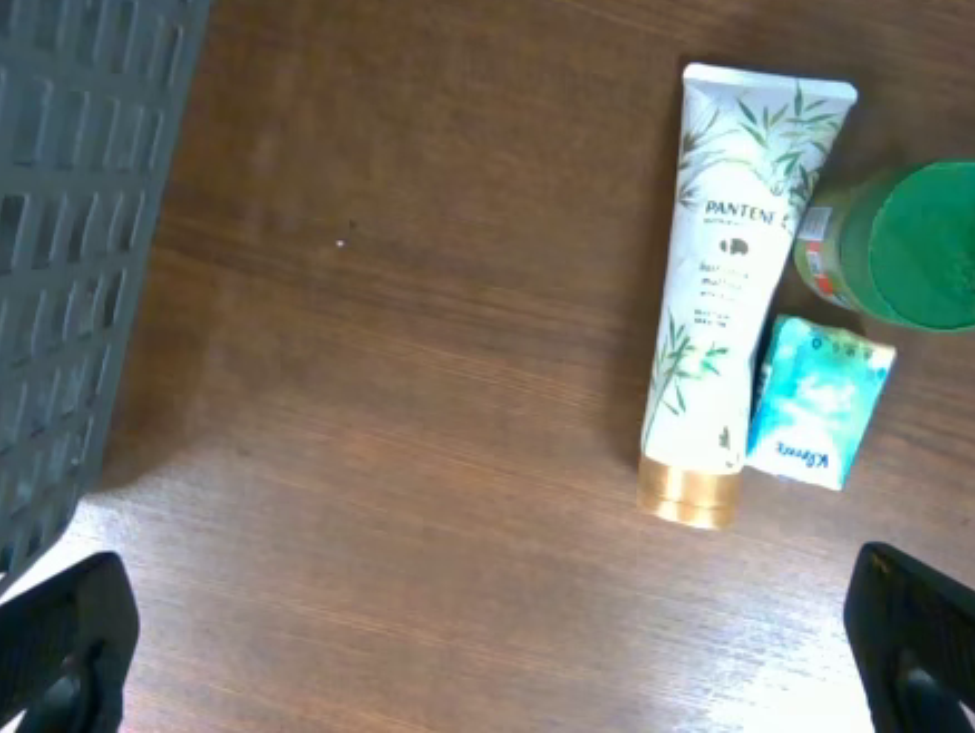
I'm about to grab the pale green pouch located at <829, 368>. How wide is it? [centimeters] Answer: 5.2cm.
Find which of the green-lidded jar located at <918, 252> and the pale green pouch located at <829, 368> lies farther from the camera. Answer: The pale green pouch.
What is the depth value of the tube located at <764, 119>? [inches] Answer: 12.8in.
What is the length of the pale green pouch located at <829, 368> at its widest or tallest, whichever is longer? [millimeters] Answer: 75mm.
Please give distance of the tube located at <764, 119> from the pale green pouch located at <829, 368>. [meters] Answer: 0.119m.
